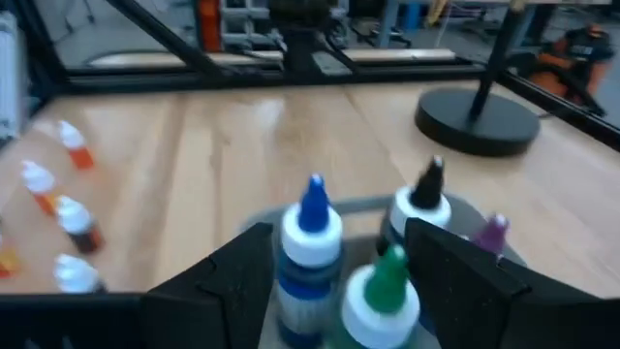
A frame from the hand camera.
Of the two, point x=465, y=26 and point x=485, y=315, the farther is point x=465, y=26.
Of point x=399, y=134 and point x=166, y=92, the lower depth value goes to point x=399, y=134.
The z-distance from the camera to point x=326, y=309 is 0.157m.
From where the picture was taken, point x=412, y=102 is about 0.479m away.
Seen from the camera, point x=66, y=258 lies at a depth of 0.179m.
The distance of point x=326, y=309 from point x=465, y=26 is about 4.578m.
Between point x=166, y=92 and point x=485, y=315, the distance is 0.499m.
